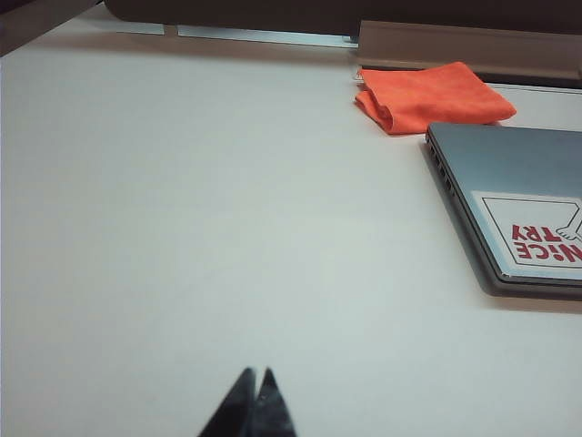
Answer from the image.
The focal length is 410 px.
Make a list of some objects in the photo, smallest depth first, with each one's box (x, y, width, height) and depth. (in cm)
- gray laptop: [426, 123, 156, 177]; 34.5 cm
- orange cloth: [356, 62, 161, 72]; 48.7 cm

